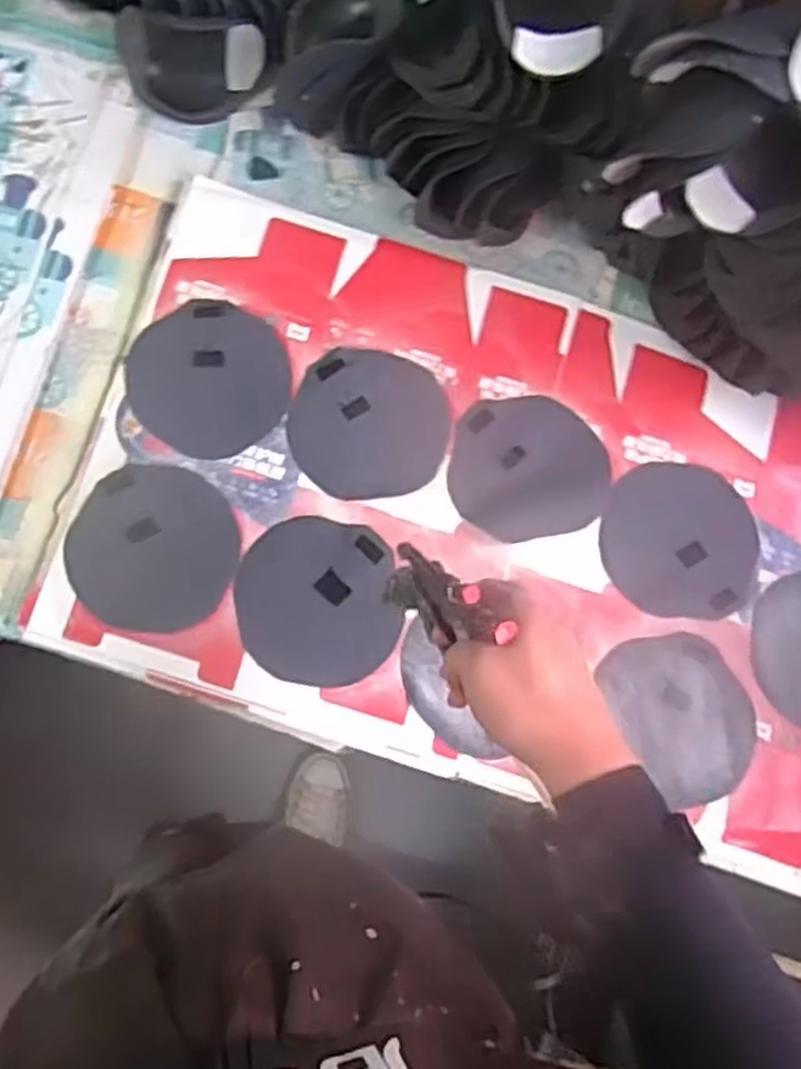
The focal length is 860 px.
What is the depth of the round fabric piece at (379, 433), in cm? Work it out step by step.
Opposite edges: (286, 424), (450, 424)
Physical size ≈ 15.2 cm
Apparent size = 450 − 286 = 164 px
Depth = focal length × physical size / apparent size = 860 × 15.2 / 164 = 79.7 cm
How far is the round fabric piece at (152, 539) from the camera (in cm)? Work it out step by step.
Opposite edges: (63, 549), (240, 549)
Physical size ≈ 15.5 cm
Apparent size = 240 − 63 = 177 px
Depth = focal length × physical size / apparent size = 860 × 15.5 / 177 = 75.3 cm
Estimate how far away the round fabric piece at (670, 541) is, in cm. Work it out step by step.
Opposite edges: (598, 541), (759, 541)
Physical size ≈ 14.9 cm
Apparent size = 759 − 598 = 161 px
Depth = focal length × physical size / apparent size = 860 × 14.9 / 161 = 79.6 cm
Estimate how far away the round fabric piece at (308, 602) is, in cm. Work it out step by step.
Opposite edges: (318, 516), (318, 688)
Physical size ≈ 15.0 cm
Apparent size = 688 − 516 = 172 px
Depth = focal length × physical size / apparent size = 860 × 15.0 / 172 = 75.0 cm
